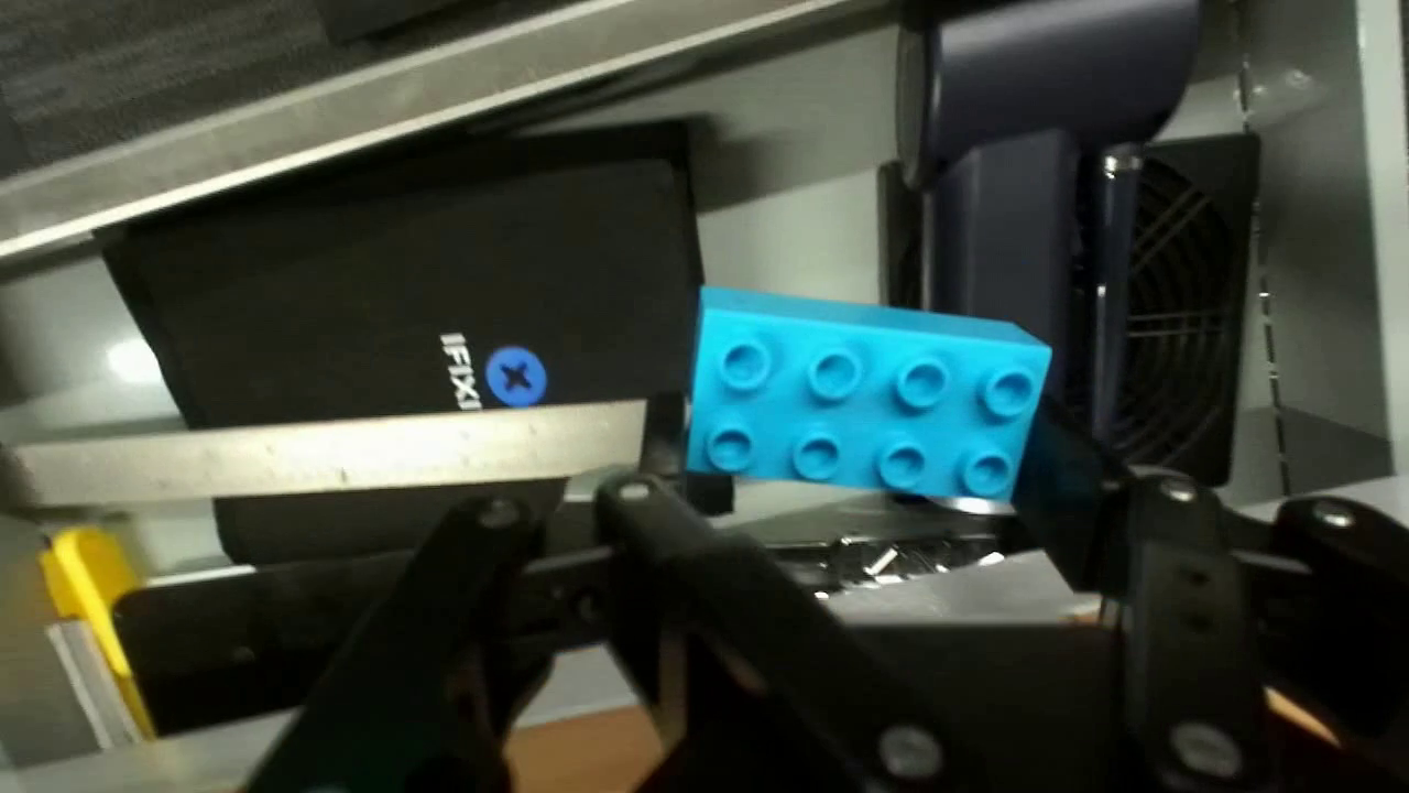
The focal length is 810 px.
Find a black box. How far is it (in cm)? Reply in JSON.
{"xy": [418, 276], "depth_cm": 30.3}
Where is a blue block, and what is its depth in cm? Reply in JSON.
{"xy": [864, 402], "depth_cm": 15.0}
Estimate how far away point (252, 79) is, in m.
0.284
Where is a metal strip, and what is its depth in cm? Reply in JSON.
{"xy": [330, 452], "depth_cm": 31.6}
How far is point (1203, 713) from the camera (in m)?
0.071
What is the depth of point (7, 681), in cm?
33.1
